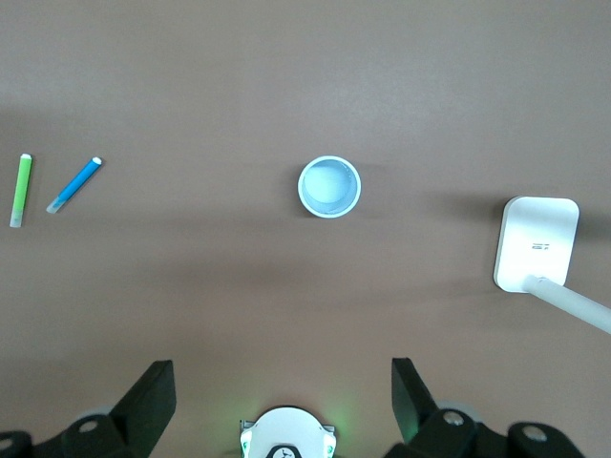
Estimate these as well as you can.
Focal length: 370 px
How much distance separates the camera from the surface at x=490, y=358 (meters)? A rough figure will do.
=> I'd estimate 0.69 meters.
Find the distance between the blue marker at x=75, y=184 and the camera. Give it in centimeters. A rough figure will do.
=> Around 62 centimeters.
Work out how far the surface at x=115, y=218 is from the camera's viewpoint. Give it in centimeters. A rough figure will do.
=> I'd say 65 centimeters.
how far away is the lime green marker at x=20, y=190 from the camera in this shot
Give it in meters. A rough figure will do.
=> Somewhere near 0.63 meters.
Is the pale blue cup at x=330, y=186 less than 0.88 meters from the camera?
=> yes
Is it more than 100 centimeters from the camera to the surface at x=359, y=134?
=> no
